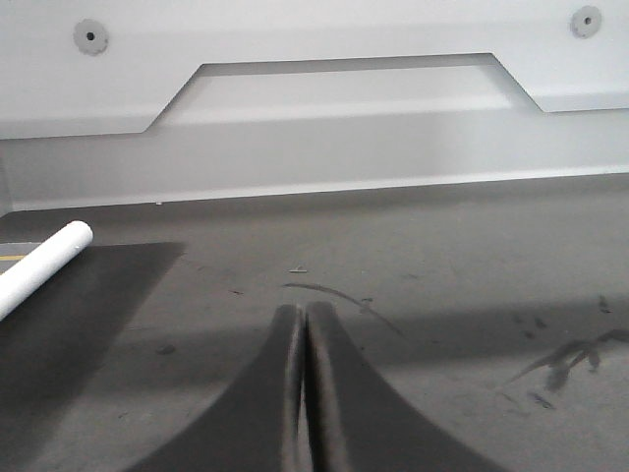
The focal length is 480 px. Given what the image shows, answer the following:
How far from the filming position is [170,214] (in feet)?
2.583

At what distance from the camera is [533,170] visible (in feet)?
3.024

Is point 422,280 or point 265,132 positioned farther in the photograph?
point 265,132

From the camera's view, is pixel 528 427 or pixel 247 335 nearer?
pixel 528 427

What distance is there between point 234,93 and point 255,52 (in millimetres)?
77

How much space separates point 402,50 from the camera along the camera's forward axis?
0.806 metres

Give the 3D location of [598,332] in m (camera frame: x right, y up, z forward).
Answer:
(0.246, -0.095, 0.402)

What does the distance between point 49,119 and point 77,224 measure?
26.5 centimetres

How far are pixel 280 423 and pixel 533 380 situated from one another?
0.336 metres

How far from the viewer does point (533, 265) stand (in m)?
0.540

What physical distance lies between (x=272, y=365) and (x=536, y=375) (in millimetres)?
329

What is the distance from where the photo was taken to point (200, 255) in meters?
0.603

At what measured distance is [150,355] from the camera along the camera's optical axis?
0.395 m

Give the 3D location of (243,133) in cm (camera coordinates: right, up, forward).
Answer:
(-10.1, 14.7, 83.4)

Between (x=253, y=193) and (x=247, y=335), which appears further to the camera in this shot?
(x=253, y=193)

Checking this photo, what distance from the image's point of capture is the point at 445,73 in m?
0.842

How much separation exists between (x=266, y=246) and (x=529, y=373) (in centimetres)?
35.2

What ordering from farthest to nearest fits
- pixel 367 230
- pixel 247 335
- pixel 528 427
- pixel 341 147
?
pixel 341 147, pixel 367 230, pixel 247 335, pixel 528 427

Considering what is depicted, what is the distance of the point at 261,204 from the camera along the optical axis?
2.704ft

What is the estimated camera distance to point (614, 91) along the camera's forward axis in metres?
0.884

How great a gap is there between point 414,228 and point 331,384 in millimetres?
615

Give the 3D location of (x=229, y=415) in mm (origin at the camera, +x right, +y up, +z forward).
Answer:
(-11, -29, 71)

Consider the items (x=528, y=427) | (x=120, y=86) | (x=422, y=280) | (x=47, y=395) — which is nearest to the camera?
(x=528, y=427)
